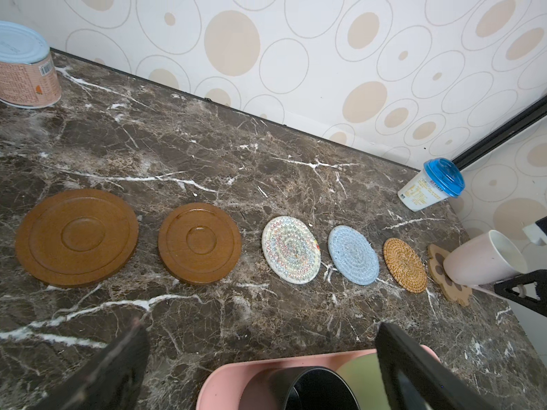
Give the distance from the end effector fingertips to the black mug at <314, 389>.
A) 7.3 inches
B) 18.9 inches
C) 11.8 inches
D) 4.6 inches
A

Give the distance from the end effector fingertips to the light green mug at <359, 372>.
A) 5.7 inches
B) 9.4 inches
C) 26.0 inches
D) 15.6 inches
B

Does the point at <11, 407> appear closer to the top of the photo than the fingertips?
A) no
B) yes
A

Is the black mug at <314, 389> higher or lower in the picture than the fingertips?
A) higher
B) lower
B

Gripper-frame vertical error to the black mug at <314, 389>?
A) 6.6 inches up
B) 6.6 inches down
B

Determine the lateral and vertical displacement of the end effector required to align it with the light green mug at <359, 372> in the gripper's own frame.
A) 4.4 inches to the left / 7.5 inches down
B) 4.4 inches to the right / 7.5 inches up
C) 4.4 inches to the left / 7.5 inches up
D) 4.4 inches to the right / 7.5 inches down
D

